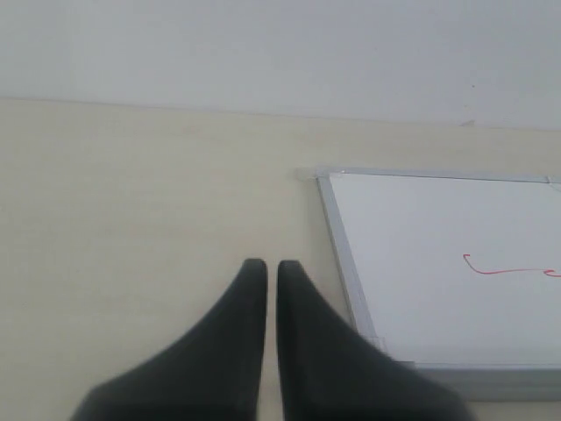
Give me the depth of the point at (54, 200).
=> The point at (54, 200) lies at roughly 445 millimetres from the camera.
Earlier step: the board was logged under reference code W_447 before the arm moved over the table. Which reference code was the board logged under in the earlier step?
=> W_447
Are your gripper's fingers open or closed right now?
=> Nearly closed
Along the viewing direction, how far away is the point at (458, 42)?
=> The distance from the camera to the point at (458, 42) comes out to 618 millimetres.
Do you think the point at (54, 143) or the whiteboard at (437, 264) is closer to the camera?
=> Between the point at (54, 143) and the whiteboard at (437, 264), the one closer to the camera is the whiteboard at (437, 264).
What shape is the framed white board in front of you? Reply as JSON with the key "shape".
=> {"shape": "rectangle"}
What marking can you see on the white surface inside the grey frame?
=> A thin red line
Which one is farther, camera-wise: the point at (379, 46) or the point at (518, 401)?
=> Of the point at (379, 46) and the point at (518, 401), the one farther from the camera is the point at (379, 46).
